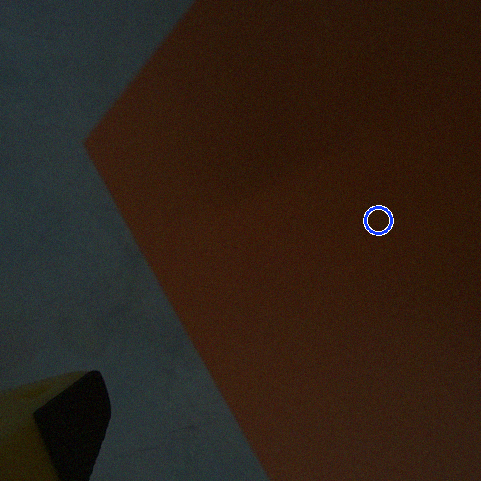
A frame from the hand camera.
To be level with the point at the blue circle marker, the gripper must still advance 0.020 m.
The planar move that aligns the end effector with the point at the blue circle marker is 0.019 m right and 0.035 m up.
